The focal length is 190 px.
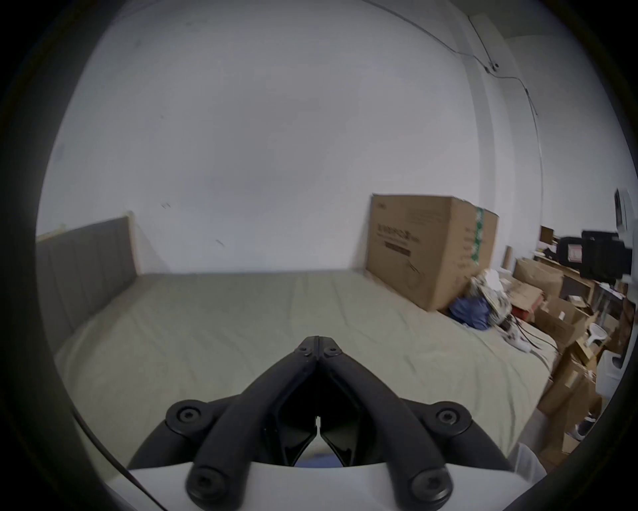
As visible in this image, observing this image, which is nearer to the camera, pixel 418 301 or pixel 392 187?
pixel 418 301

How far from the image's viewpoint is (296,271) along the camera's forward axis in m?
1.11

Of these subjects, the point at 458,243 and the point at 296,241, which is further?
the point at 296,241

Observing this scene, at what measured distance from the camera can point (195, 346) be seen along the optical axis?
43.1 cm

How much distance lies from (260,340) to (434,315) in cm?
69.6

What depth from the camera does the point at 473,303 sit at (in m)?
0.63

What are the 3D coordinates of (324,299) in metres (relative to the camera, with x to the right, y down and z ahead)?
(0.023, 0.188, 0.802)

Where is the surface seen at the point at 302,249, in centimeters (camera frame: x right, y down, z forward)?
(-10.3, -4.1, 112.8)

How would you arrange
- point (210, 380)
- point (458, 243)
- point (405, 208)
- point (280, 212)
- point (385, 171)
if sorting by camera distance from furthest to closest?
point (385, 171) > point (280, 212) > point (405, 208) > point (458, 243) > point (210, 380)

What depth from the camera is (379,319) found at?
660mm

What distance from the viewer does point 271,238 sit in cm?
105.5

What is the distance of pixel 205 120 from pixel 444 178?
1805 mm

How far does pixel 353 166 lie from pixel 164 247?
4.084ft

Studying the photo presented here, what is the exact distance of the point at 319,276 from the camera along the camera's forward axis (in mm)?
1062

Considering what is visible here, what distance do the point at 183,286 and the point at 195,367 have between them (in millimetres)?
561

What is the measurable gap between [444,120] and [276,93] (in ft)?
4.72

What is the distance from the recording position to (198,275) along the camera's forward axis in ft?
2.99

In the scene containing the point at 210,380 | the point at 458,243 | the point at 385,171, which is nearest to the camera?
the point at 210,380

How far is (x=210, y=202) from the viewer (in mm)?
898

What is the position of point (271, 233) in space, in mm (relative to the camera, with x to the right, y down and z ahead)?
(-274, -130, 1047)

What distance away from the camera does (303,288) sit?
0.89 metres

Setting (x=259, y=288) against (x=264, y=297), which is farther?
(x=259, y=288)

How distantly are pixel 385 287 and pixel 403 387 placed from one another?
650 mm
